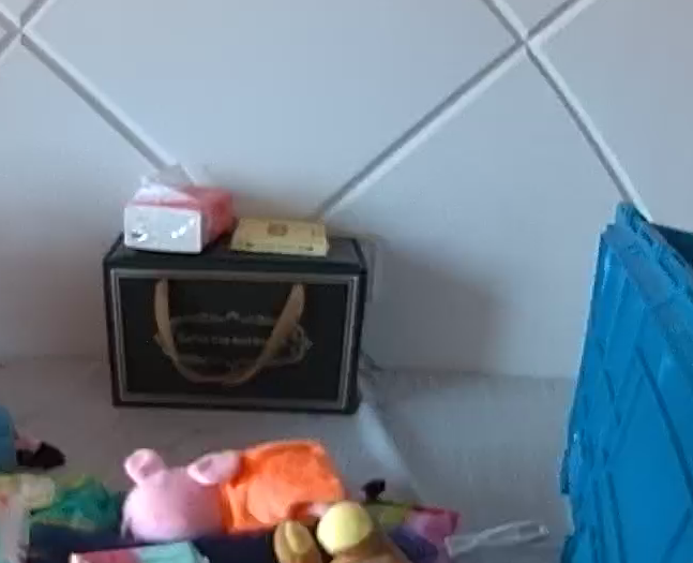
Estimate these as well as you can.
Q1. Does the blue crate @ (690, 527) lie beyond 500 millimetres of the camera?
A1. No.

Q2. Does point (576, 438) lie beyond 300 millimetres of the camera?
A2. Yes.

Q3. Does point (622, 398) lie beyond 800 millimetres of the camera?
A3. No.

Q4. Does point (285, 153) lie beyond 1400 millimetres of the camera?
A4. No.

